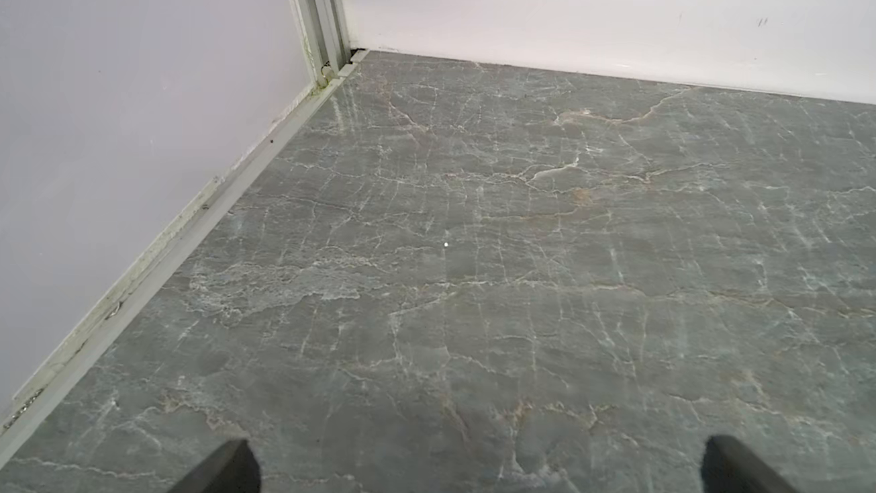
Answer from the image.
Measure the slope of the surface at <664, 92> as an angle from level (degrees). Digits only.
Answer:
0
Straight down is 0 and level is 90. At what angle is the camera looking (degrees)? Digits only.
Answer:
43
